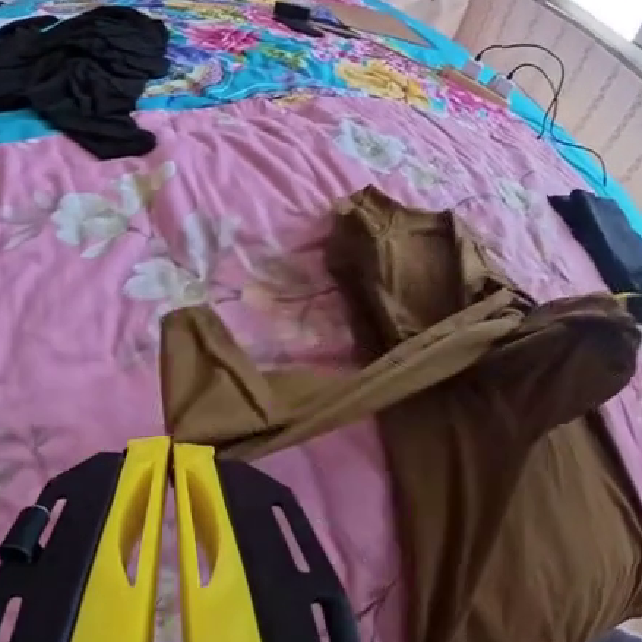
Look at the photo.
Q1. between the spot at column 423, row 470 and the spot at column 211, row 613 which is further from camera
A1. The spot at column 423, row 470.

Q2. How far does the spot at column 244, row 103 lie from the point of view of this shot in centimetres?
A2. 66.7 cm.

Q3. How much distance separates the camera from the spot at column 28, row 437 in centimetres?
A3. 26.2 cm.

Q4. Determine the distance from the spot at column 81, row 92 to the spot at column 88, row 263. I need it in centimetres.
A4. 39.7 cm.

